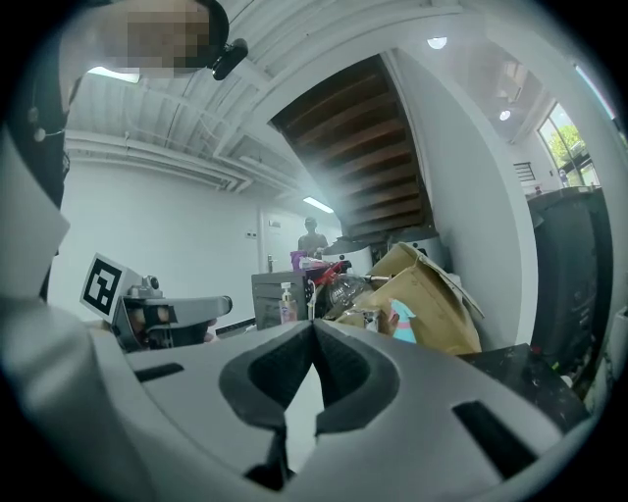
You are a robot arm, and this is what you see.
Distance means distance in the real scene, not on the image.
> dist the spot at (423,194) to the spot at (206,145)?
295 cm
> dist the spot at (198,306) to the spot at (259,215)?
273 cm
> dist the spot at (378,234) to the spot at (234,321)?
263 cm
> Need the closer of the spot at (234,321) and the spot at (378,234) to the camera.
the spot at (234,321)
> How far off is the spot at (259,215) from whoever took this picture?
262 cm
